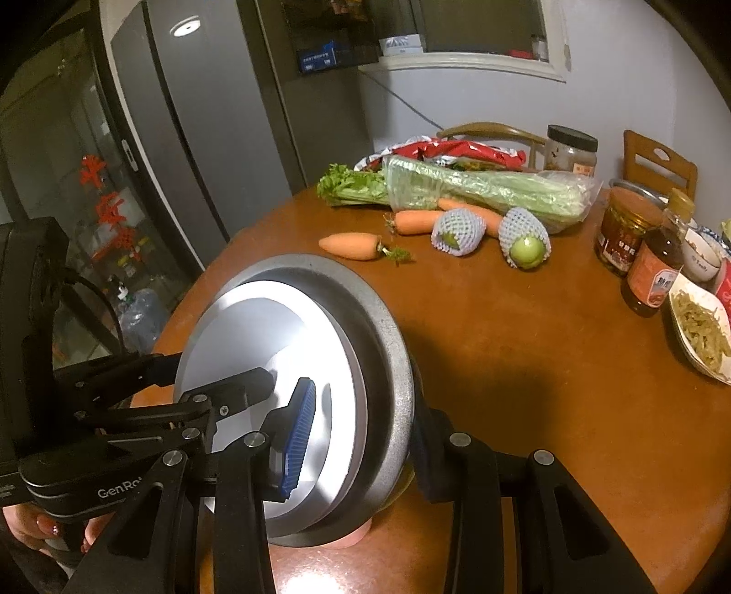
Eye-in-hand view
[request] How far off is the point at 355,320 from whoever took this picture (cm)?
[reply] roughly 10.8 centimetres
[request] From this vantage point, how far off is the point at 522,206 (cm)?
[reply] roughly 28.5 centimetres
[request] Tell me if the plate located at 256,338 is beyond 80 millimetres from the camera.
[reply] yes
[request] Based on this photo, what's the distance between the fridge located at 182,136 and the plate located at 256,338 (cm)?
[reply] roughly 118.0 centimetres
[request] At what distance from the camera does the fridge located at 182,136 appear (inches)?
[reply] roughly 31.6 inches
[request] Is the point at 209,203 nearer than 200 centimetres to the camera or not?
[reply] yes
